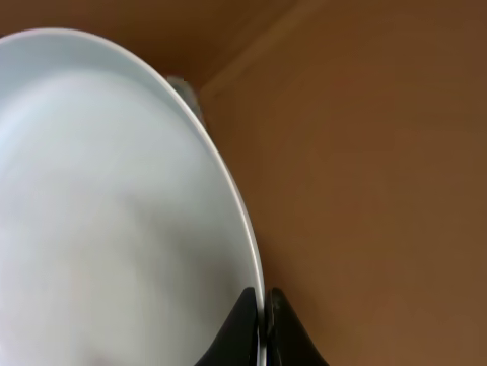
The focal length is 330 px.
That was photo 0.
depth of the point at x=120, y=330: 13.0 cm
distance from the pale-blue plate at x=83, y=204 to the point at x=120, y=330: 5.1 cm
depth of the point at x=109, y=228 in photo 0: 13.0 cm
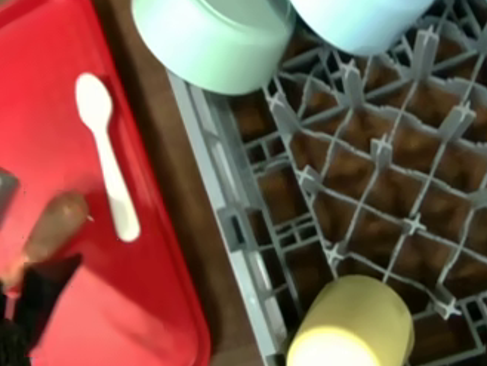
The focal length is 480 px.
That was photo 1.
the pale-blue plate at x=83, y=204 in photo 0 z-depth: 13.4 cm
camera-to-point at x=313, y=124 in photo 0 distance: 45.6 cm
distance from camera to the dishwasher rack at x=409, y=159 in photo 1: 36.9 cm
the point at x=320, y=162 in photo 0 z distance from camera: 45.2 cm
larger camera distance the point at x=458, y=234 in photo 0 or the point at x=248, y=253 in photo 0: the point at x=458, y=234 in photo 0
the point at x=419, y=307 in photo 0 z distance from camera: 37.3 cm
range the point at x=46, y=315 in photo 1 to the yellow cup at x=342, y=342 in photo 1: 20.7 cm
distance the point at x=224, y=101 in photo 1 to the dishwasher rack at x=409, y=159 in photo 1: 15.5 cm
